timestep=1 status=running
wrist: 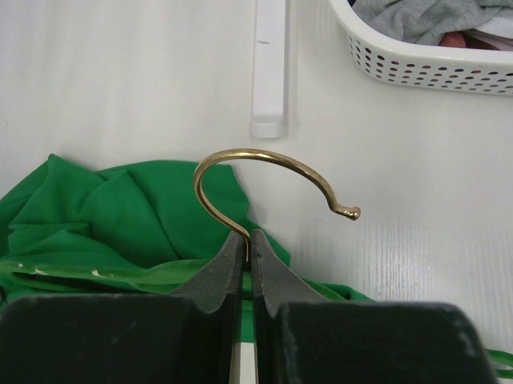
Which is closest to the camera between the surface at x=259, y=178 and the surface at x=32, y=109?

Pretty sure it's the surface at x=259, y=178.

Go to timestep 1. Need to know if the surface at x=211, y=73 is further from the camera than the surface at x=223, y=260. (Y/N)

Y.

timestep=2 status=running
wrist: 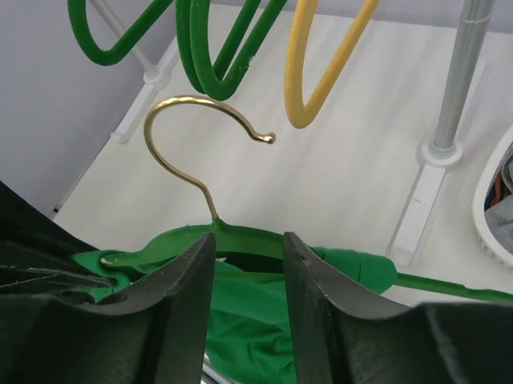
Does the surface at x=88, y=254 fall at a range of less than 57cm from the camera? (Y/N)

Y.

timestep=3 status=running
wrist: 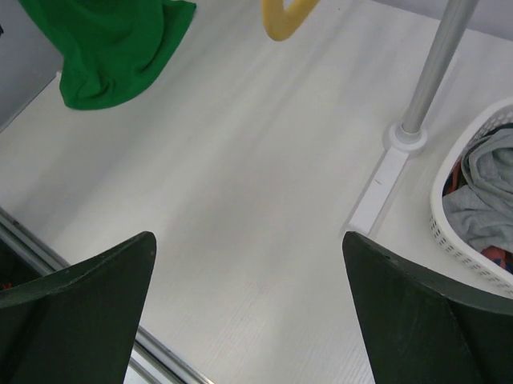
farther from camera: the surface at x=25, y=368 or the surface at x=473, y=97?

The surface at x=473, y=97 is farther.

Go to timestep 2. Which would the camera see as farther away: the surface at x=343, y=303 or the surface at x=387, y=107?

The surface at x=387, y=107 is the more distant one.

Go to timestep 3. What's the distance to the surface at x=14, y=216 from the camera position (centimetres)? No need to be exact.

It's about 53cm away.

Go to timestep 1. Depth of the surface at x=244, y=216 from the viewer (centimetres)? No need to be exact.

Maybe 28cm.

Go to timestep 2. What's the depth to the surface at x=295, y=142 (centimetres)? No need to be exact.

The surface at x=295, y=142 sits about 58cm away.

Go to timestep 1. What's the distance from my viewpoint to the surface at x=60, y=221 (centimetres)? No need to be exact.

Close to 30cm.

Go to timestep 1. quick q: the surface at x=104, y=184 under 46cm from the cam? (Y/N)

Y.

